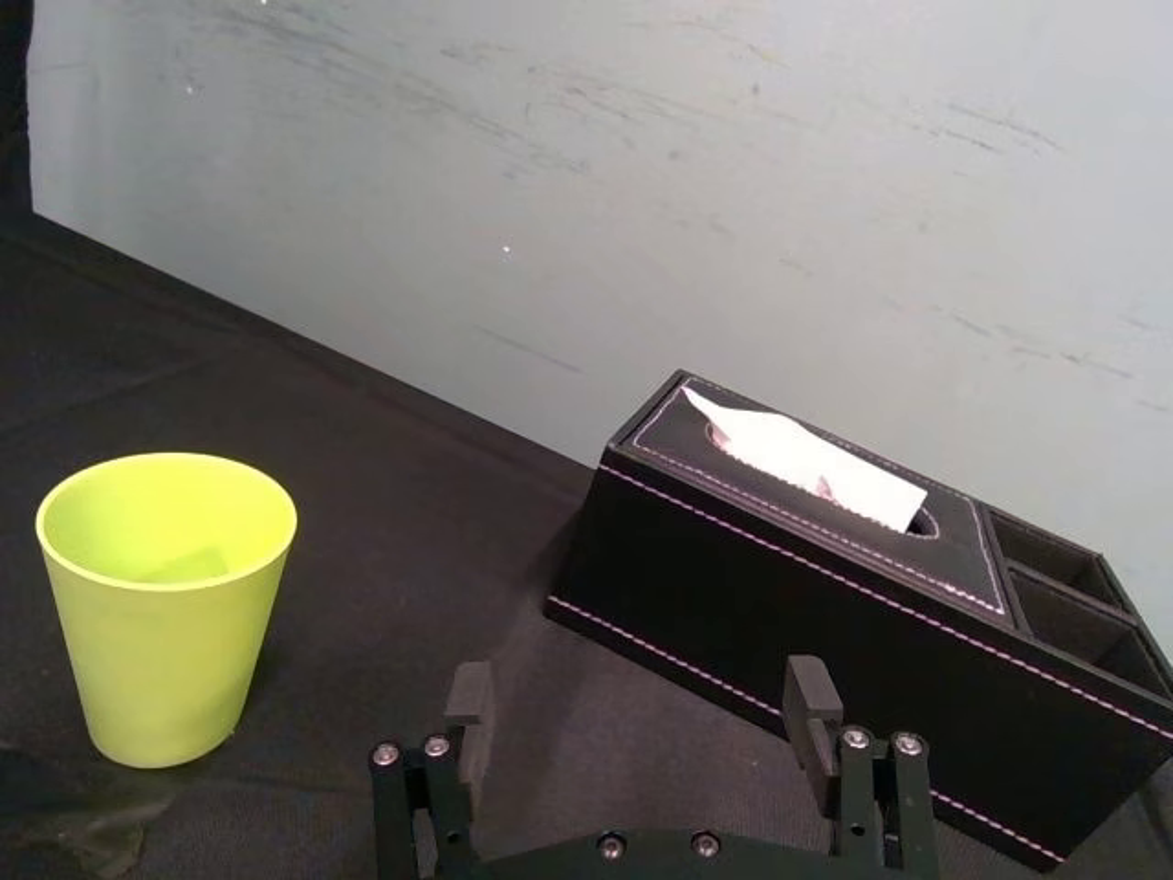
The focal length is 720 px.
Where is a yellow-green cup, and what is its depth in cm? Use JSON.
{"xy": [165, 607], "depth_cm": 17.9}
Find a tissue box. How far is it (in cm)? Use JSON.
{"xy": [807, 589], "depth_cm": 28.6}
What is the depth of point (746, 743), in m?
0.307
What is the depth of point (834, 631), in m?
0.289
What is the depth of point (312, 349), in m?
0.492
